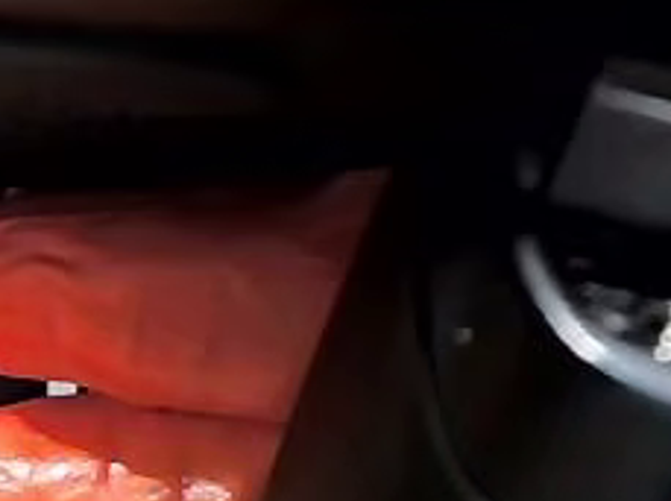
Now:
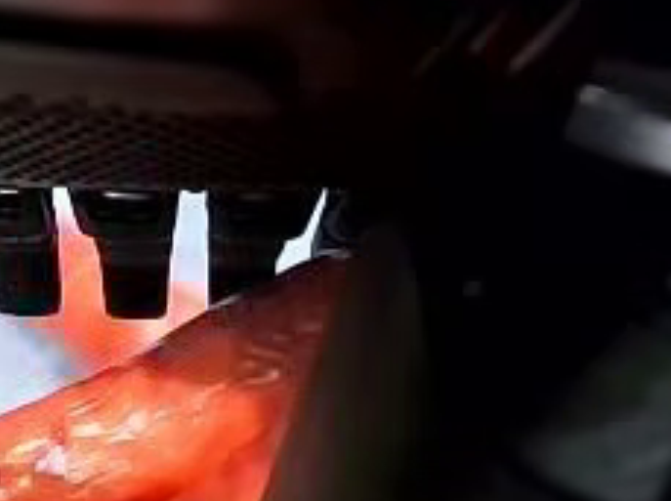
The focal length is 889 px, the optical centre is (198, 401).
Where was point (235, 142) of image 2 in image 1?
on the gripper
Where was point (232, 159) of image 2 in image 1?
on the gripper
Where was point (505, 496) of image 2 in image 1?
on the gripper
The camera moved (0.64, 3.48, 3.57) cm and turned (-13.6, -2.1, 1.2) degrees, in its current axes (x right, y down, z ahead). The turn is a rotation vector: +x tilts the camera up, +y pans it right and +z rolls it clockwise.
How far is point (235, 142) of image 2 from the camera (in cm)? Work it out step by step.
In image 1: it moves with the camera, so can't triangulate
Estimated depth ≈ 7.0 cm
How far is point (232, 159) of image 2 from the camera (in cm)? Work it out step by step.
In image 1: it moves with the camera, so can't triangulate
Estimated depth ≈ 7.6 cm
